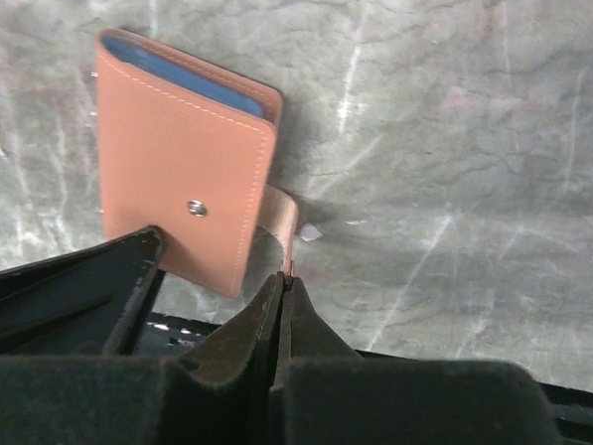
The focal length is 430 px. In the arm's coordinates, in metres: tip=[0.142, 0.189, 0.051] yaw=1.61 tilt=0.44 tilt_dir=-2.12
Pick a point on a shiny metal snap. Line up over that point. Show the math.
Shiny metal snap: pixel (198, 210)
Going straight down, the gripper lands at: (324, 217)
Gap right in the picture ≈ -0.049 m
Gap up in the picture ≈ 0.005 m
Picture right, in the arm's axes = (cos(yaw), sin(yaw)) = (cos(1.61), sin(1.61)) = (-0.039, 0.999)
Picture up, in the arm's axes = (-sin(yaw), cos(yaw)) = (-0.999, -0.039)
Move = gap right × picture right + gap up × picture up = -0.049 × (-0.039, 0.999) + 0.005 × (-0.999, -0.039) = (-0.003, -0.049) m
Target = tip + move = (0.142, 0.189) + (-0.003, -0.049) = (0.139, 0.140) m
Distance to move = √((-0.003)² + (-0.049)²) = 0.049 m
Lined up before moving (within 0.02 m)? 0.049 ≥ 0.02, so no
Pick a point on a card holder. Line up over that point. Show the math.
Card holder: pixel (186, 133)
Going straight down, the gripper lands at: (324, 217)
Gap right in the picture ≈ -0.045 m
Gap up in the picture ≈ 0.040 m
Picture right, in the arm's axes = (cos(yaw), sin(yaw)) = (cos(1.61), sin(1.61)) = (-0.039, 0.999)
Picture up, in the arm's axes = (-sin(yaw), cos(yaw)) = (-0.999, -0.039)
Move = gap right × picture right + gap up × picture up = -0.045 × (-0.039, 0.999) + 0.040 × (-0.999, -0.039) = (-0.038, -0.047) m
Target = tip + move = (0.142, 0.189) + (-0.038, -0.047) = (0.104, 0.142) m
Distance to move = √((-0.038)² + (-0.047)²) = 0.060 m
Lined up before moving (within 0.02 m)? 0.060 ≥ 0.02, so no
